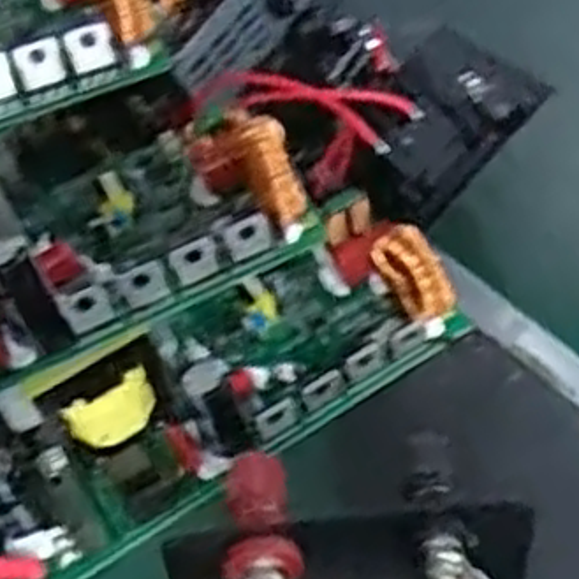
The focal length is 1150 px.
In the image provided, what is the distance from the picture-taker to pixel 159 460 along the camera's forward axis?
436mm

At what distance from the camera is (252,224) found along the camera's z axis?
402 mm

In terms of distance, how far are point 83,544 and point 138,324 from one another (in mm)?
84

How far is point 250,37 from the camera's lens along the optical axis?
51.1 centimetres

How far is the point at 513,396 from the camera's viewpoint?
0.435m

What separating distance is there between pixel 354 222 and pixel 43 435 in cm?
14.8

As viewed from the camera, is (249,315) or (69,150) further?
(69,150)

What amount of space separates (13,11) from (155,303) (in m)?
0.155

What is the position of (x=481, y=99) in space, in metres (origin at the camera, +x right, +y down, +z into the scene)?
(0.079, -0.078, 0.467)

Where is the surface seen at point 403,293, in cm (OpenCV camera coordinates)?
(4.6, 0.1, 46.1)

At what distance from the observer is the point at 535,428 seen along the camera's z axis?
0.422 metres

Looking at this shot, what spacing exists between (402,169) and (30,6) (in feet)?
0.550

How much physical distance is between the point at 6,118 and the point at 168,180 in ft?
0.218

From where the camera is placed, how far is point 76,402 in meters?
0.419

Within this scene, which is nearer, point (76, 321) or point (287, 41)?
point (76, 321)

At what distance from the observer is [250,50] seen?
1.682 ft

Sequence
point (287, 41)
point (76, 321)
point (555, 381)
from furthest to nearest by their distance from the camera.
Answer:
point (287, 41) > point (555, 381) > point (76, 321)

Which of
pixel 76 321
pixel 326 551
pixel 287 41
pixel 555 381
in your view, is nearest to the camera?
pixel 326 551

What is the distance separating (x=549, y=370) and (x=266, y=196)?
0.136 m

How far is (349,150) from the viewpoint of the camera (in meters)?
0.497

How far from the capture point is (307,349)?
1.537 ft

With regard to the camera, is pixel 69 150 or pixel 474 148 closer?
pixel 474 148

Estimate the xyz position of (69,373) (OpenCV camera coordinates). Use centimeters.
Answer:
(-7.6, 2.9, 41.2)
